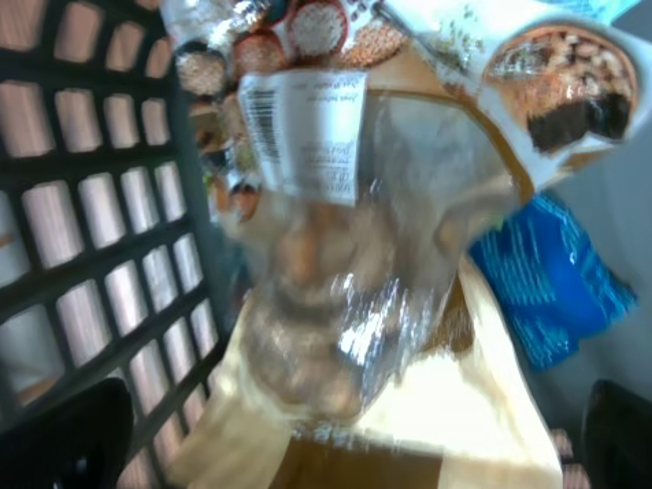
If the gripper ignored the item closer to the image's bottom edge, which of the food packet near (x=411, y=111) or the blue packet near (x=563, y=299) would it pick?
The food packet.
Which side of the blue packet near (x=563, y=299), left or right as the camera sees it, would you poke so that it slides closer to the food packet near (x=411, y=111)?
Right.
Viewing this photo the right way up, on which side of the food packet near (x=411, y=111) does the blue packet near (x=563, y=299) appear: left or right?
Right.
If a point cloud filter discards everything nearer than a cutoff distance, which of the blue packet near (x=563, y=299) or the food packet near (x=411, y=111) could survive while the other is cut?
The blue packet.
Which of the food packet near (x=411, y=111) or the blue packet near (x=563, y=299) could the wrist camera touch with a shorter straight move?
The food packet.
